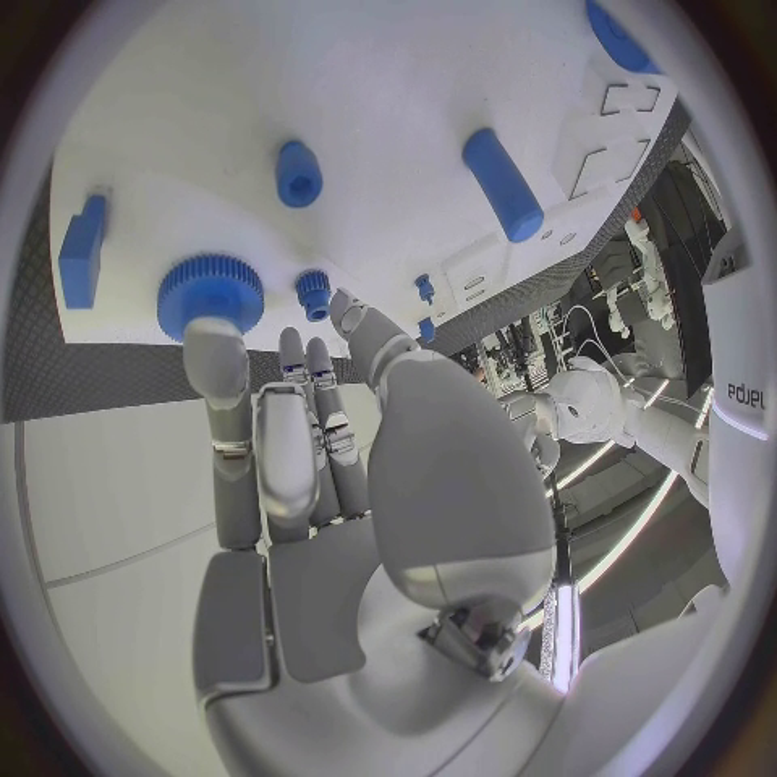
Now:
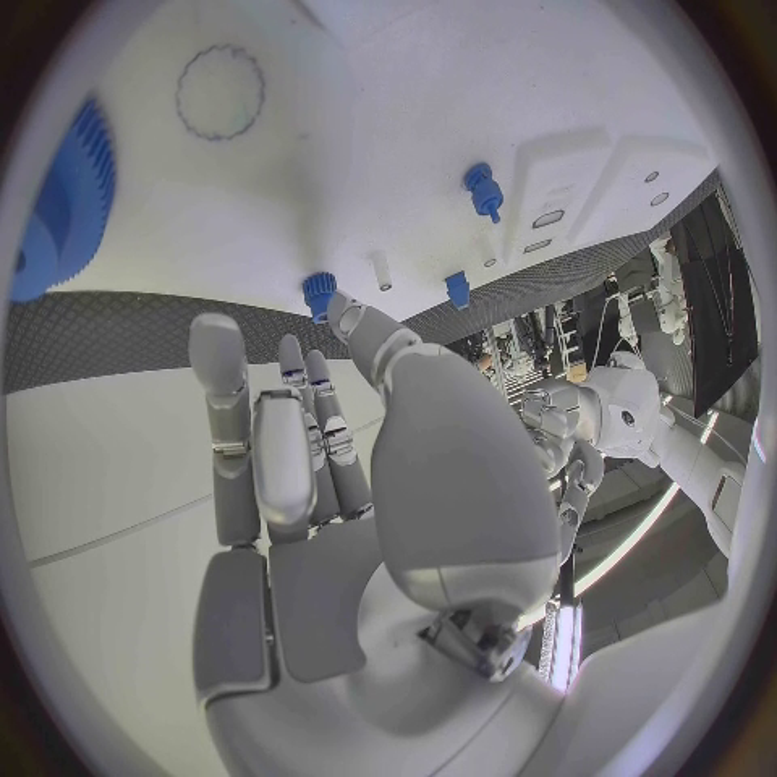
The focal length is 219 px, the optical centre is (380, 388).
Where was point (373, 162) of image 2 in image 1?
[366, 291]
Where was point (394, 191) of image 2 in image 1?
[377, 297]
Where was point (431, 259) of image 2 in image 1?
[404, 316]
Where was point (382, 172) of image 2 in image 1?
[371, 292]
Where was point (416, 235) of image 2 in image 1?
[392, 309]
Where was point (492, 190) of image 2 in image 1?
[427, 287]
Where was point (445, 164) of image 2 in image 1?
[401, 281]
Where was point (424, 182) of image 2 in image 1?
[392, 290]
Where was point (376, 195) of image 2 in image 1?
[368, 300]
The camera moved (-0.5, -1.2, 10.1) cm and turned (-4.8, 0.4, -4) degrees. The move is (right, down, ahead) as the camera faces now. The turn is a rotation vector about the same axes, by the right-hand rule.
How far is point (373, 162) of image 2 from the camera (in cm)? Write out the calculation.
Match in image 1: (366, 291)
Lens distortion: too large to triangulate
Estimated depth ≈ 6.4 cm
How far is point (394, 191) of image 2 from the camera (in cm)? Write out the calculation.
Match in image 1: (377, 297)
Lens distortion: too large to triangulate
Estimated depth ≈ 8.1 cm
